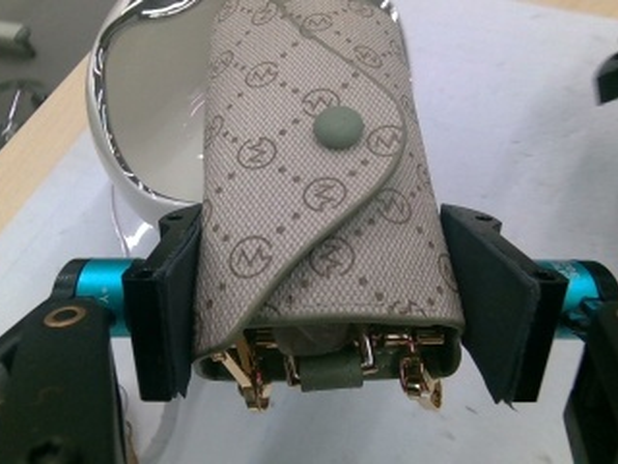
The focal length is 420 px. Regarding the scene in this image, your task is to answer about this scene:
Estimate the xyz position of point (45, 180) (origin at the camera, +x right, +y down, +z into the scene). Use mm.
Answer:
(-171, -33, 263)

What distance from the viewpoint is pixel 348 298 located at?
0.236 ft

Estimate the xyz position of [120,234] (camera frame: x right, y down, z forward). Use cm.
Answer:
(-10.4, 0.2, 22.7)

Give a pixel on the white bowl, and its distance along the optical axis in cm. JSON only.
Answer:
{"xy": [159, 136], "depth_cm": 16.5}

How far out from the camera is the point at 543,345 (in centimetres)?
6.9

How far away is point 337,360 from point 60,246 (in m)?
0.222

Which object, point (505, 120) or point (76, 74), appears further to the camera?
point (76, 74)

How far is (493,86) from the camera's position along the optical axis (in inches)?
10.31

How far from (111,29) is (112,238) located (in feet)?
0.413

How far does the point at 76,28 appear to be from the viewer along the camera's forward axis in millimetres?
1315

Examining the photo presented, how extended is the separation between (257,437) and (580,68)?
27.9 cm

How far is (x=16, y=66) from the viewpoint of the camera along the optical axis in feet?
4.155

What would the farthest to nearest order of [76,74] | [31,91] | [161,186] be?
[31,91]
[76,74]
[161,186]

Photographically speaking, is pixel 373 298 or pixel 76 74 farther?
pixel 76 74

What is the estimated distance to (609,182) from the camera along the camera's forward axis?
227 mm

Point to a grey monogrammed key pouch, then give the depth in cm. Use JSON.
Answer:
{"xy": [317, 182], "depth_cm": 7.7}

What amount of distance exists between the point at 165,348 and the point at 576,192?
23.2cm

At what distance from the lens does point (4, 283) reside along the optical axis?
0.232 metres

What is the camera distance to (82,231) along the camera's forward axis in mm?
243
